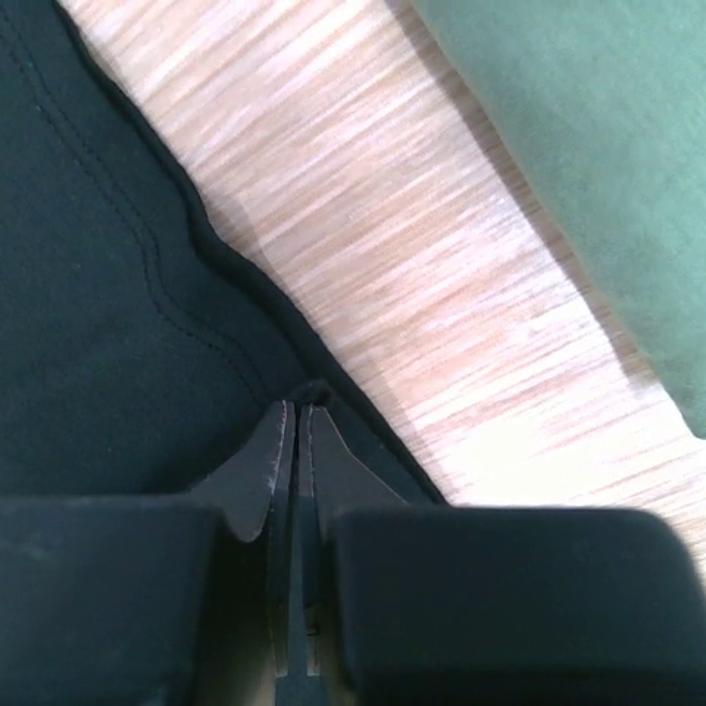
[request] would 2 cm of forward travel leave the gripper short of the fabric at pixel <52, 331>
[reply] yes
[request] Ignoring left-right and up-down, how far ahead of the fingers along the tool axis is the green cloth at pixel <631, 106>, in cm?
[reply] 2.3 cm
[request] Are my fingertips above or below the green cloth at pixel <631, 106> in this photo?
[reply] below
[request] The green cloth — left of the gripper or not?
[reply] no
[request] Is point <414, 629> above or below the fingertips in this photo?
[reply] below
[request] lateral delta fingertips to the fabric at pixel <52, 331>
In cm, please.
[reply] left: 7.9 cm
